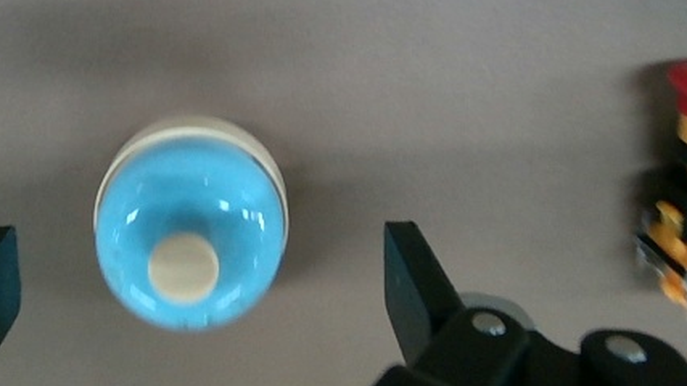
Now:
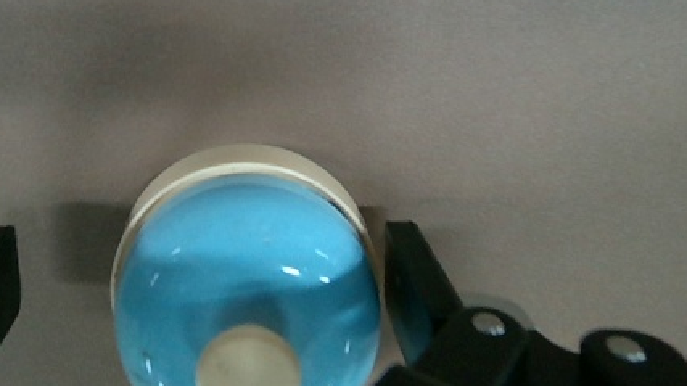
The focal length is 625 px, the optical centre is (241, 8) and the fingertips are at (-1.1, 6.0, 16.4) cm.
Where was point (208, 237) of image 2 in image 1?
[162, 177]
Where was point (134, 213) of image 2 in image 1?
[112, 162]
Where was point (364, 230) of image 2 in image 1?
[279, 183]
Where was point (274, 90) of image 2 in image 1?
[218, 77]
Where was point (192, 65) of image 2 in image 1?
[158, 57]
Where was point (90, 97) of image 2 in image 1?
[83, 80]
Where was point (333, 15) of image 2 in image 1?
[262, 24]
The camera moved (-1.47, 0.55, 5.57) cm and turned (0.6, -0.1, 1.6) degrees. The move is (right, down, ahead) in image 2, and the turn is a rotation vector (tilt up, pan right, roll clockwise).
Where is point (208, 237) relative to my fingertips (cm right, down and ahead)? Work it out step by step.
Same point in image 1: (162, 177)
Lens distortion: small
Without the rotation = (162, 177) rotated by (-0.6, 0.1, -1.6) degrees = (168, 186)
Disparity in y = 186 − 237 = -51 px
Pixels from centre = 186 − 8 = 178 px
Depth = (focal length × move down − pixels from centre × move ahead) / disparity = (625 × 0.55 − 178 × 5.57) / (-51) = (343.75 − 991.46) / (-51) = -647.71 / (-51) = 12.7 cm
Right of the camera = (x − centre x) × depth / focal length = (208 − 241) × 12.7 / 625 = -0.7 cm
Down from the camera = (y − centre y) × depth / focal length = (237 − 8) × 12.7 / 625 = 4.7 cm
From the fingertips = (right, down, depth) − fingertips = (-0.7, 4.7, 12.7) − (-1.1, 6.0, 16.4) = (0.4, -1.3, -3.7) cm
If I closed now, would that point be between the fingertips? maybe
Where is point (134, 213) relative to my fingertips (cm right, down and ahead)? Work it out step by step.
Same point in image 1: (112, 162)
Lens distortion: small
Without the rotation = (112, 162) rotated by (-0.6, 0.1, -1.6) degrees = (117, 172)
Disparity in y = 172 − 213 = -41 px
Pixels from centre = 172 − 8 = 164 px
Depth = (focal length × move down − pixels from centre × move ahead) / disparity = (625 × 0.55 − 164 × 5.57) / (-41) = (343.75 − 913.48) / (-41) = -569.73 / (-41) = 13.9 cm
Right of the camera = (x − centre x) × depth / focal length = (134 − 241) × 13.9 / 625 = -2.4 cm
Down from the camera = (y − centre y) × depth / focal length = (213 − 8) × 13.9 / 625 = 4.6 cm
From the fingertips = (right, down, depth) − fingertips = (-2.4, 4.6, 13.9) − (-1.1, 6.0, 16.4) = (-1.3, -1.4, -2.5) cm
If I closed now, would that point be between the fingertips? maybe
